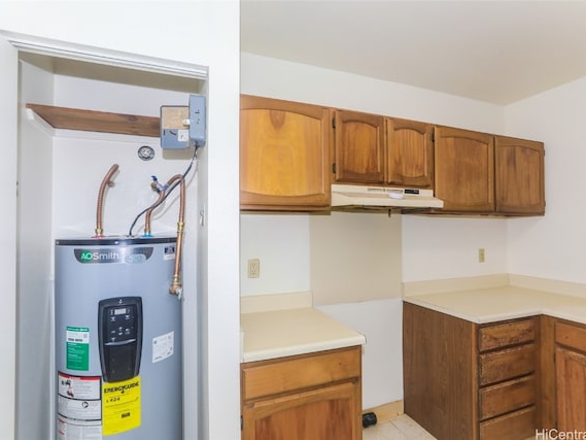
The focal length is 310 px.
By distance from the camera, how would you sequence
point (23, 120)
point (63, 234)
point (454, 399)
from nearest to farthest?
point (23, 120) → point (63, 234) → point (454, 399)

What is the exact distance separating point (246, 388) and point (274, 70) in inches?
71.6

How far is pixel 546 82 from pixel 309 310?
2.43 m

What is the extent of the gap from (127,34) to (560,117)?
2937 mm

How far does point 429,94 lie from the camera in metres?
2.46

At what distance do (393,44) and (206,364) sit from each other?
6.49 feet

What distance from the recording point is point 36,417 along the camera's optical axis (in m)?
1.33

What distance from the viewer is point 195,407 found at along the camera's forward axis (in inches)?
66.2

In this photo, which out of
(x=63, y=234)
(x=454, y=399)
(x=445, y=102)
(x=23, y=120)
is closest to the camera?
(x=23, y=120)

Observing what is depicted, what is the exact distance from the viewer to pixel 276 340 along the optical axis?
1.41 meters

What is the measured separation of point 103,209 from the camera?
157 centimetres

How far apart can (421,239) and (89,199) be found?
218 centimetres

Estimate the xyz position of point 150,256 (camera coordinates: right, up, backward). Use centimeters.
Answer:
(-60, -15, -131)

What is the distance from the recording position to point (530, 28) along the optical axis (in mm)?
1692

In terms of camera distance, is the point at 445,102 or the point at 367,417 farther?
the point at 445,102

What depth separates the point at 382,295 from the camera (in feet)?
7.23

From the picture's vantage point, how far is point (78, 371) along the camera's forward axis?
1.22m

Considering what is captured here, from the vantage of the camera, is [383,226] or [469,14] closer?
[469,14]

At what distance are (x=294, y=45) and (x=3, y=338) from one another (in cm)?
191

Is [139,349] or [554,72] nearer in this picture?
[139,349]

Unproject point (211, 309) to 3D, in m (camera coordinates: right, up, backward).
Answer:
(-0.31, -0.35, -1.19)

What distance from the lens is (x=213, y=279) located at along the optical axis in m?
1.20

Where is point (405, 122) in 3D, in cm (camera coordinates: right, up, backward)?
(68, 60, -189)
